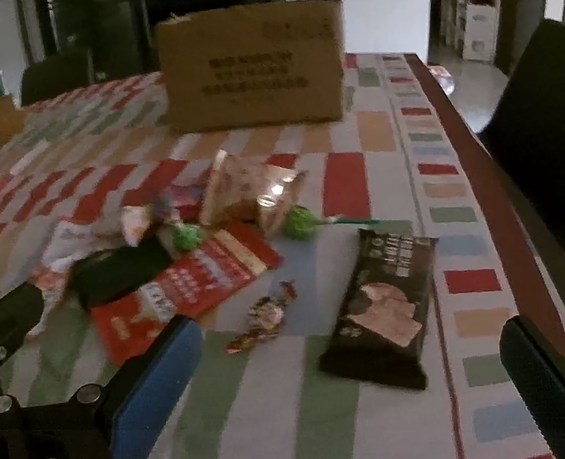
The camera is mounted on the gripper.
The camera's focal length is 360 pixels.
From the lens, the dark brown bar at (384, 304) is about 22 centimeters away.
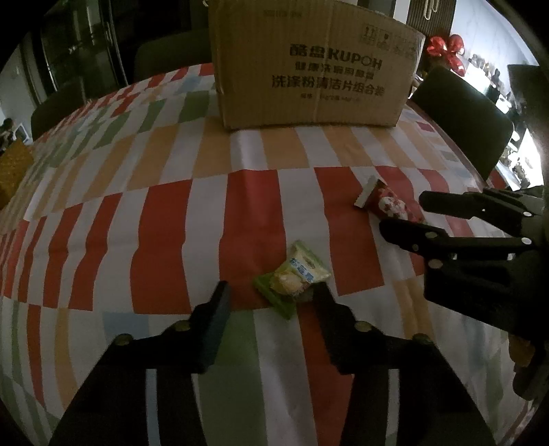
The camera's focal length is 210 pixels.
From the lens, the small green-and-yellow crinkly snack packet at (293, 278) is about 12 centimeters away.
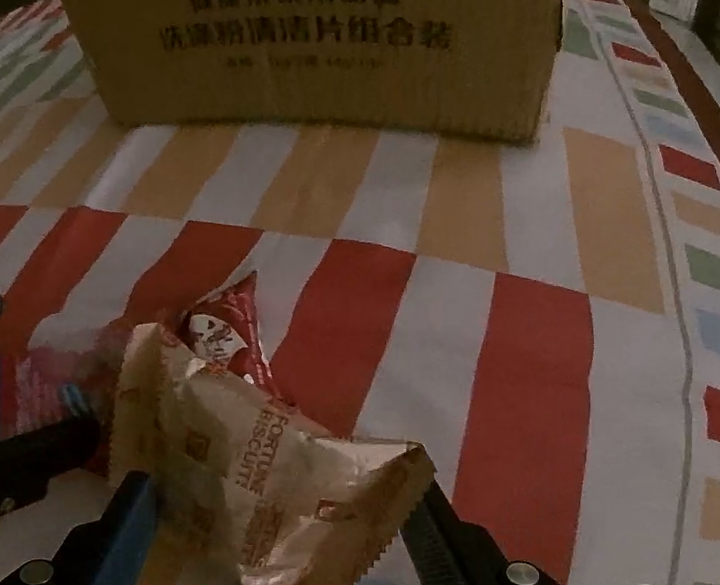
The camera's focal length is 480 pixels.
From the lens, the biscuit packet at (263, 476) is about 10 centimeters away.
